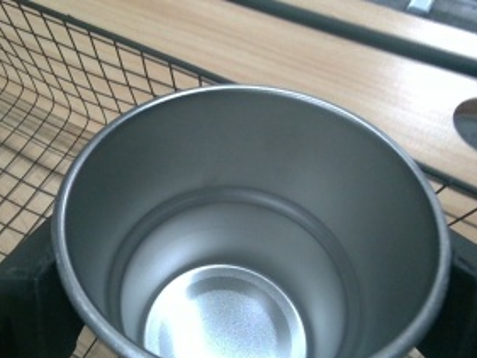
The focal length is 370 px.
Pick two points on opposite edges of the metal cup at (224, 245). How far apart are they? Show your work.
Real size ~ 7.2 cm
Edges: (55, 245), (447, 245)
Size in pixels = 447 - 55 = 392 px
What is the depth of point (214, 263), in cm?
13.3
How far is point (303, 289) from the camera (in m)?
0.119
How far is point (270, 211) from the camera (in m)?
0.118
